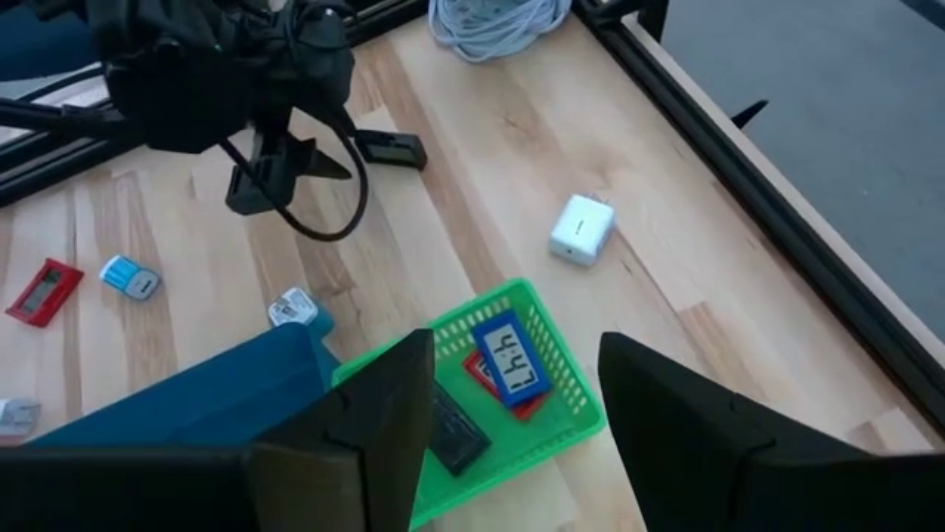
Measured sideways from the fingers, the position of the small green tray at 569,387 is 5.4 cm right.
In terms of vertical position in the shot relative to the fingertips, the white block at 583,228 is further up.
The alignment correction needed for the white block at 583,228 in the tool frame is 7.5 cm right and 4.7 cm down.
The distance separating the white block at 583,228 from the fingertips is 28.3 cm.
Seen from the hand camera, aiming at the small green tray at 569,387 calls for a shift down.
